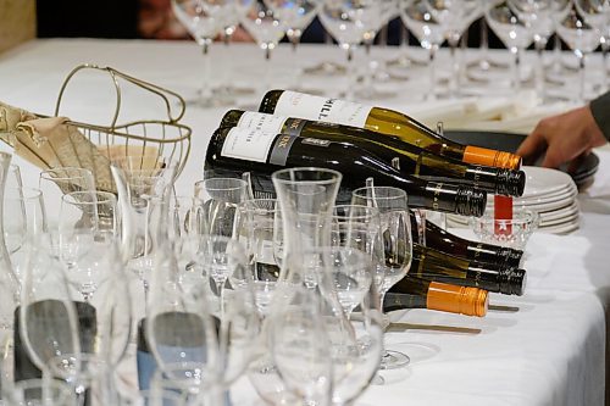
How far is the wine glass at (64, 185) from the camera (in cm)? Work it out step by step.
Edge pixels: (38, 188), (95, 188)
True span: about 5.8 cm
Span in the image = 95 - 38 = 57 px
Focal length: about 2090 px
Distance = focal length * true span / span in the image = 2090 * 5.8 / 57 = 212.7 cm
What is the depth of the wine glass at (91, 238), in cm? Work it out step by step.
Edge pixels: (88, 190), (88, 301)
True span: about 10.4 cm
Span in the image = 301 - 190 = 111 px
Distance = focal length * true span / span in the image = 2090 * 10.4 / 111 = 195.8 cm
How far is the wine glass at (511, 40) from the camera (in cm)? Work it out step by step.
Edge pixels: (487, 10), (518, 90)
True span: about 13.4 cm
Span in the image = sqrt((518 - 487)^2 + (90 - 10)^2) = 86 px
Distance = focal length * true span / span in the image = 2090 * 13.4 / 86 = 325.7 cm
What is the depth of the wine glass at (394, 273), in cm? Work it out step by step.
Edge pixels: (369, 178), (403, 366)
True span: about 18.6 cm
Span in the image = sqrt((403 - 369)^2 + (366 - 178)^2) = 191 px
Distance = focal length * true span / span in the image = 2090 * 18.6 / 191 = 203.5 cm
